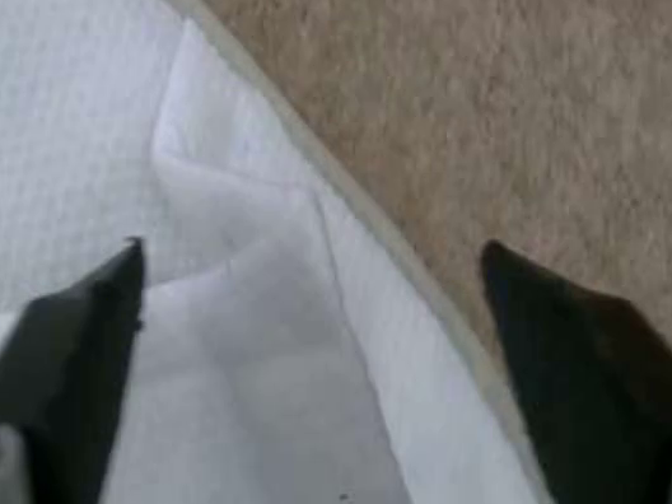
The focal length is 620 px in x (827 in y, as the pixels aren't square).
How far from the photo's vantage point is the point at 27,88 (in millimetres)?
154

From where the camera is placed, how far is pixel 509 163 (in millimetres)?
190

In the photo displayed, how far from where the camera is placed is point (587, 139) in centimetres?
19.5

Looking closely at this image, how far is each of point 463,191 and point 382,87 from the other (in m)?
0.03

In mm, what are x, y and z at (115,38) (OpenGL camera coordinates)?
(-59, 43, -161)

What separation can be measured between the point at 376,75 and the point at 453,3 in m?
0.03

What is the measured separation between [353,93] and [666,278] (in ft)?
0.34

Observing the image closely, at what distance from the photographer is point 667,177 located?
19.9cm

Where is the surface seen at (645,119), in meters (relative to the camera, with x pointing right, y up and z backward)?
(0.093, 0.030, -0.199)

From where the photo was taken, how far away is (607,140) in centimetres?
19.6

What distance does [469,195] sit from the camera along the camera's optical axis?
0.19m

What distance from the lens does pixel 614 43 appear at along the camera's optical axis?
19.8cm

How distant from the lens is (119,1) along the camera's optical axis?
0.16 metres

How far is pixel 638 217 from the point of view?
0.20 meters

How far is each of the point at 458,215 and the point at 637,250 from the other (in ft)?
0.18

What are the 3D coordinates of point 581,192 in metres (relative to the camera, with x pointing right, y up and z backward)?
(0.072, 0.013, -0.194)

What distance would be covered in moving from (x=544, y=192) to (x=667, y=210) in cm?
3.8

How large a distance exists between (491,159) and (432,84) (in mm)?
24
